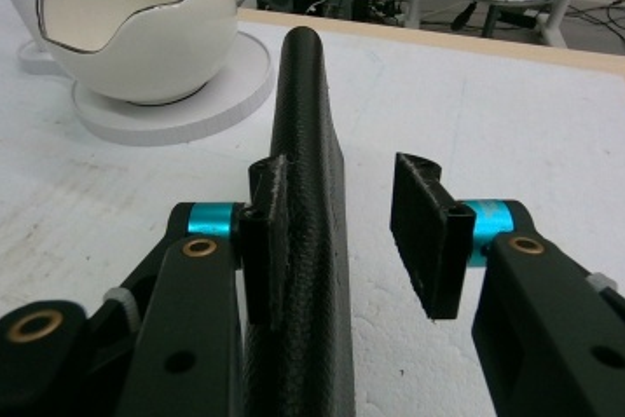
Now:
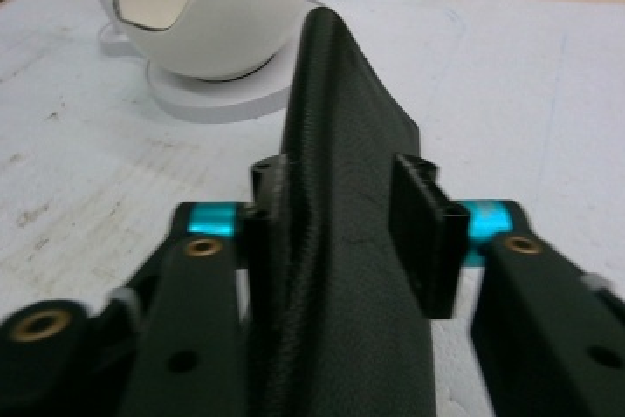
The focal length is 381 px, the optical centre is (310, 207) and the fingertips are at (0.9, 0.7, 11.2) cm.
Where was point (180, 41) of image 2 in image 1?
[112, 62]
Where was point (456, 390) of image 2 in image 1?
[372, 392]
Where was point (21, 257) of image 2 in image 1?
out of view
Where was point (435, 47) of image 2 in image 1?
[357, 84]
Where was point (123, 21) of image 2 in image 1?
[48, 41]
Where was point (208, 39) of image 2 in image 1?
[140, 63]
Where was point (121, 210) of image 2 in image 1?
[38, 232]
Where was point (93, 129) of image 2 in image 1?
[8, 149]
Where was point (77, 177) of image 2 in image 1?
out of view
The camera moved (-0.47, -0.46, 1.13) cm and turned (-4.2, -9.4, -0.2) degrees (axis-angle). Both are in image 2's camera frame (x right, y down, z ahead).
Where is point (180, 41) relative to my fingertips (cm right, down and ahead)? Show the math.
In image 1: (112, 62)
Lens distortion: small
Without the rotation = (112, 62) rotated by (4.2, 9.4, 0.2) degrees = (182, 40)
Disparity in x = 182 - 180 = 2 px, too small to triangulate
Estimated depth ≈ 23.1 cm
Right of the camera = (x - centre x) × depth / focal length = (180 - 310) × 23.1 / 381 = -7.9 cm
Down from the camera = (y - centre y) × depth / focal length = (41 - 207) × 23.1 / 381 = -10.1 cm
From the fingertips = (right, down, depth) - fingertips = (-7.9, -10.1, 23.1) - (0.9, 0.7, 11.2) = (-8.8, -10.8, 11.9) cm
Would closing now pinch that exact spot? no
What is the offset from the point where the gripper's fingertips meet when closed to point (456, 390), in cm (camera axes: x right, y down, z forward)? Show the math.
In image 1: (372, 392)
Lens distortion: small
Without the rotation = (372, 392) rotated by (4.2, 9.4, 0.2) degrees = (435, 366)
Disparity in y = 366 - 390 = -24 px
Pixels from centre = 366 - 207 = 159 px
Depth = (focal length × move down - pixels from centre × move ahead) / disparity = (381 × (-0.46) - 159 × 1.13) / (-24) = (-175.26 - 179.67) / (-24) = -354.93 / (-24) = 14.8 cm
Right of the camera = (x - centre x) × depth / focal length = (456 - 310) × 14.8 / 381 = 5.7 cm
Down from the camera = (y - centre y) × depth / focal length = (390 - 207) × 14.8 / 381 = 7.1 cm
From the fingertips = (right, down, depth) - fingertips = (5.7, 7.1, 14.8) - (0.9, 0.7, 11.2) = (4.8, 6.4, 3.6) cm
Would closing now pinch that exact spot? no
